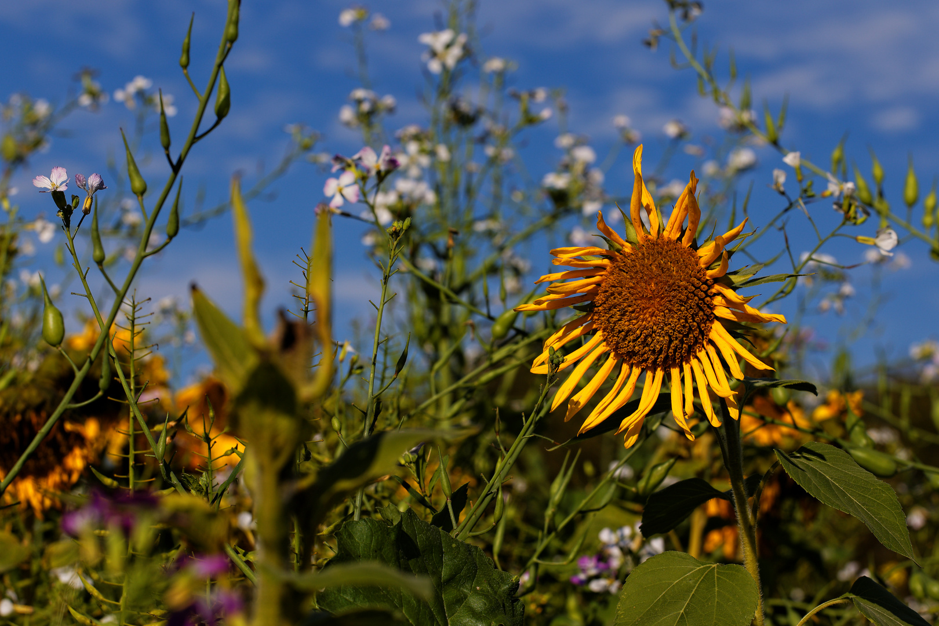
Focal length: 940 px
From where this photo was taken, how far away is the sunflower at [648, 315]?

Roughly 49 centimetres.

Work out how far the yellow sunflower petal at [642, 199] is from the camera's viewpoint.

Roughly 51 centimetres.

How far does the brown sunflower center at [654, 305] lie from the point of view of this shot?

Roughly 49 centimetres.

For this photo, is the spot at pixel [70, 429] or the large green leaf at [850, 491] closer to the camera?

The large green leaf at [850, 491].

